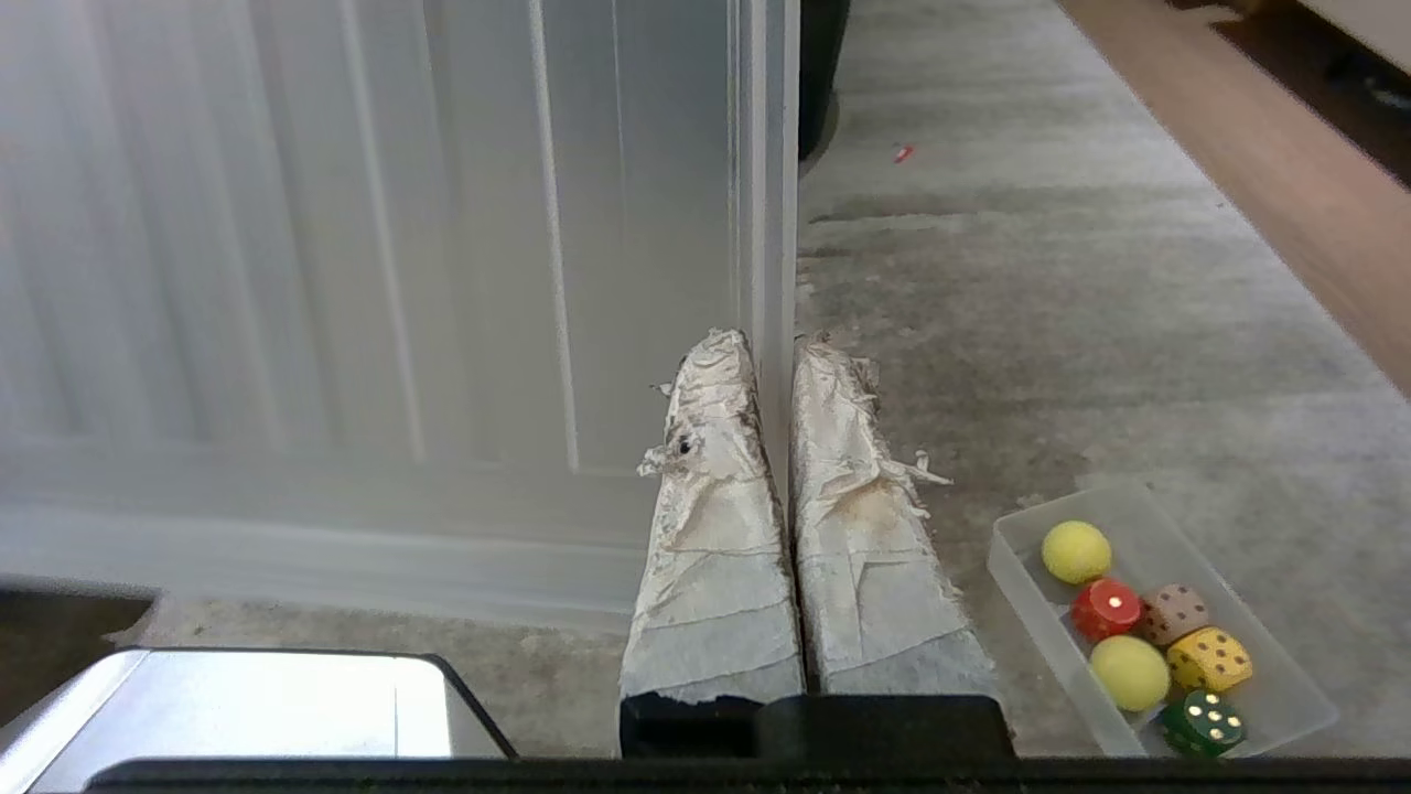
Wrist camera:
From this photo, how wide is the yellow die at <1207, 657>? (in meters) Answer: 0.067 m
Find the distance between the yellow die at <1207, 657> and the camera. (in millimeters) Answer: 653 mm
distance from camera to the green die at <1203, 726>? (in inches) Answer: 24.5 in
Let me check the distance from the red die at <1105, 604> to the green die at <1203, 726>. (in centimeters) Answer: 12.2 cm
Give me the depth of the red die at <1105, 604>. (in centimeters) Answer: 69.0 cm
